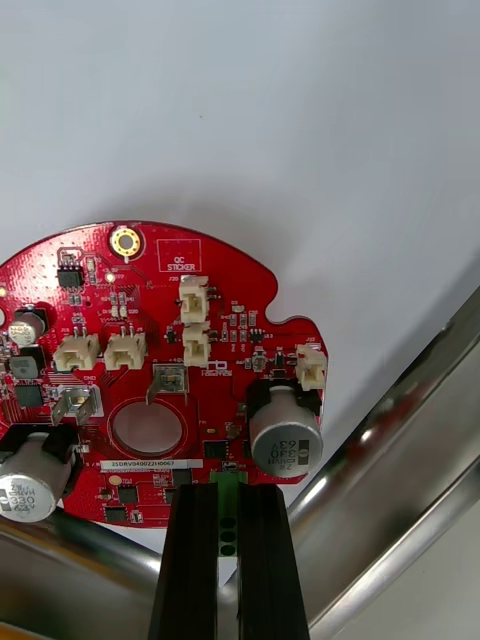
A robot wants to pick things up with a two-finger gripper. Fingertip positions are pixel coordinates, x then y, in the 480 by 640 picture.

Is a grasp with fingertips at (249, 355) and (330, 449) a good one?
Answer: Yes

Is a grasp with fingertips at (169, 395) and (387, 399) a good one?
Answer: Yes

